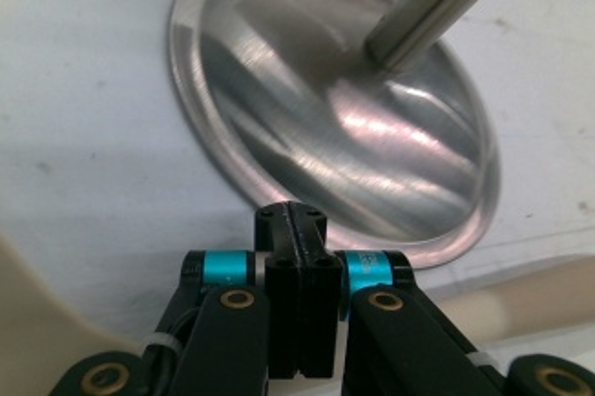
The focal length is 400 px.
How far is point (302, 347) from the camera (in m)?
0.076
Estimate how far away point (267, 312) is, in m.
0.061
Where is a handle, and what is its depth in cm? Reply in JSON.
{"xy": [574, 294], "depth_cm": 13.6}
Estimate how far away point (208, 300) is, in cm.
6.5
